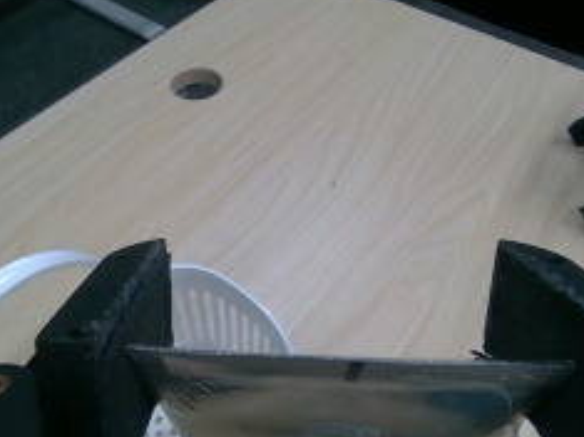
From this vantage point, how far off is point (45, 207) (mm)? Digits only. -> 415
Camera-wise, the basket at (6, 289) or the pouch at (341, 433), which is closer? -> pouch
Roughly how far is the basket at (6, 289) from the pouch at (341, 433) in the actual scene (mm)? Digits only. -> 160
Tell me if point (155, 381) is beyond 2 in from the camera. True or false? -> True
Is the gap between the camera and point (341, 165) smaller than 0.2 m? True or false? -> False
